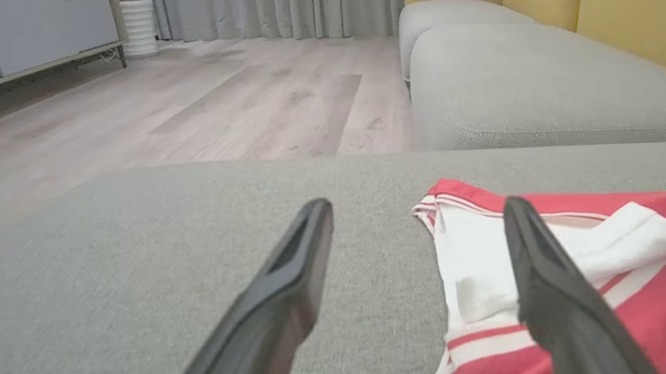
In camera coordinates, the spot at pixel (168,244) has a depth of 0.3 metres.
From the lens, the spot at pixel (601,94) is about 0.6 metres away.
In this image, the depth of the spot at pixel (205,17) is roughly 3.7 metres.
